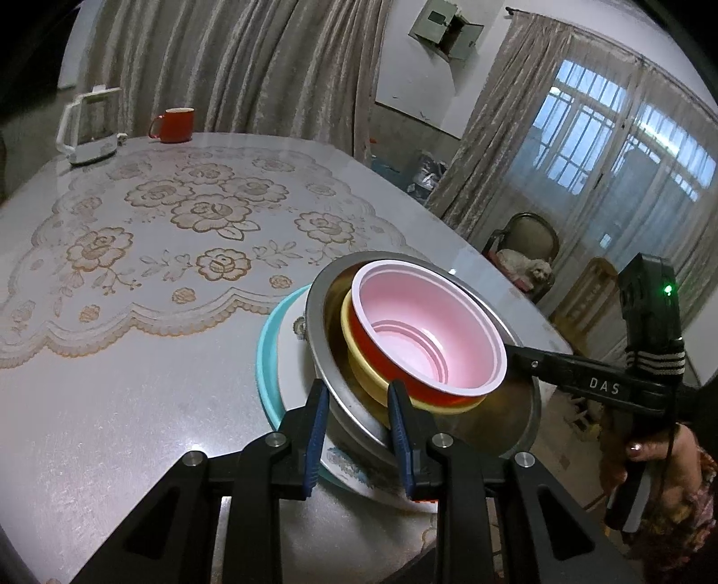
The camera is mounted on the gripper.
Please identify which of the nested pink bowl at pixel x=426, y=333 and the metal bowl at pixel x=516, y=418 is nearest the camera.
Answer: metal bowl
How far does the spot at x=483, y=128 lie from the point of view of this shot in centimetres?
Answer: 185.3
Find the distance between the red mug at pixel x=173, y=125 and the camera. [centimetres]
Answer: 43.9
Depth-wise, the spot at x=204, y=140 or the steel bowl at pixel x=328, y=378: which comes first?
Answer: steel bowl at pixel x=328, y=378
